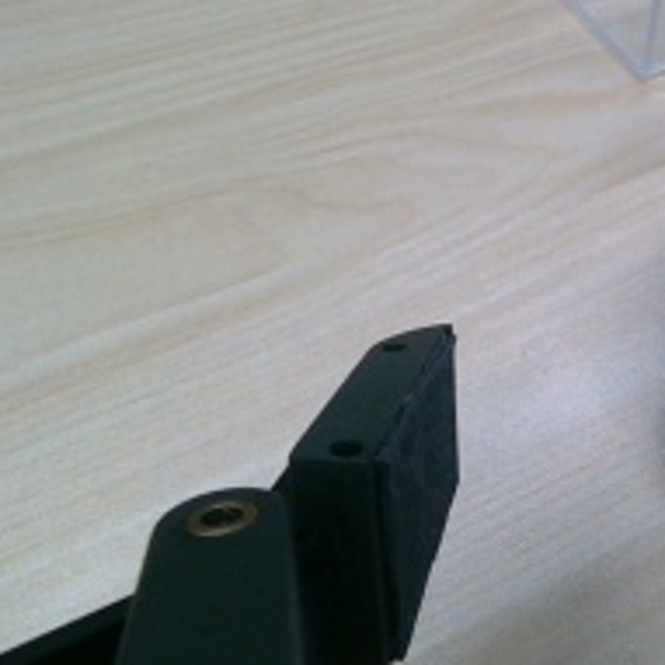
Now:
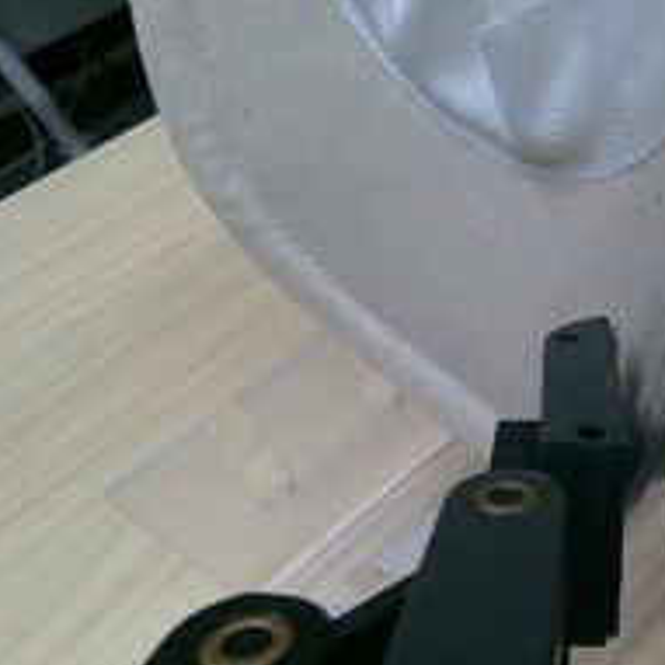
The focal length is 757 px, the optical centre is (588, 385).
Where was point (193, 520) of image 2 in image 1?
out of view
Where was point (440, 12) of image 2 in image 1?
out of view
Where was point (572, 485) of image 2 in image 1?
on the gripper
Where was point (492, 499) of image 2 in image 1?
on the gripper
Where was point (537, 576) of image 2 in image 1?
on the gripper
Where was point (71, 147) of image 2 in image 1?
out of view
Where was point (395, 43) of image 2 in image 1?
out of view
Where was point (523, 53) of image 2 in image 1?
out of view
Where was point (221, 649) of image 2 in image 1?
on the gripper
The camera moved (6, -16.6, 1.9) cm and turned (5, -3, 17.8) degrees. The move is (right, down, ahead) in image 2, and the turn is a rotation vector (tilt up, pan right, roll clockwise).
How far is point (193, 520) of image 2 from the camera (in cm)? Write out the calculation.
In image 1: out of view, so can't triangulate
Depth by eye ≈ 21.2 cm
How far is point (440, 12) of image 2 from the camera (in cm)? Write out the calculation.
In image 1: out of view, so can't triangulate
Depth by eye ≈ 16.6 cm
